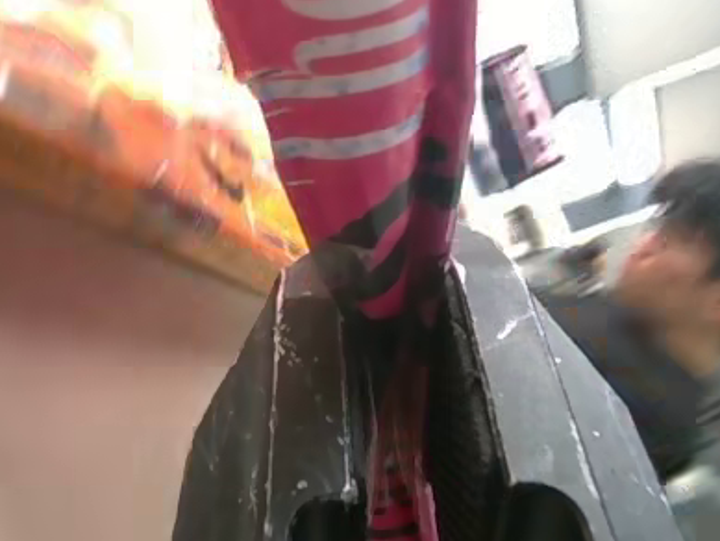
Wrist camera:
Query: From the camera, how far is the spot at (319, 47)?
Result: Around 2.2 inches.
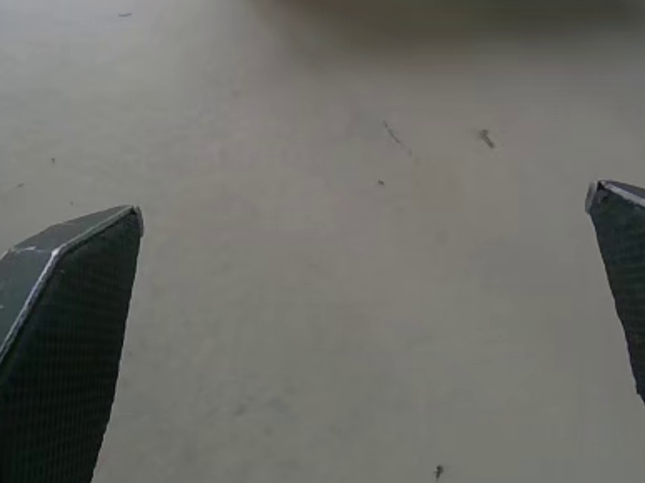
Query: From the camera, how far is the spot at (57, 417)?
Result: Around 2.8 inches.
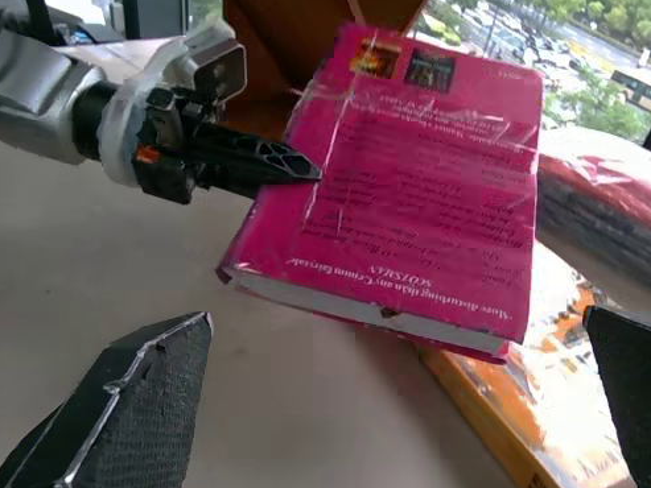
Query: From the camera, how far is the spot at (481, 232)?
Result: Around 9.8 inches.
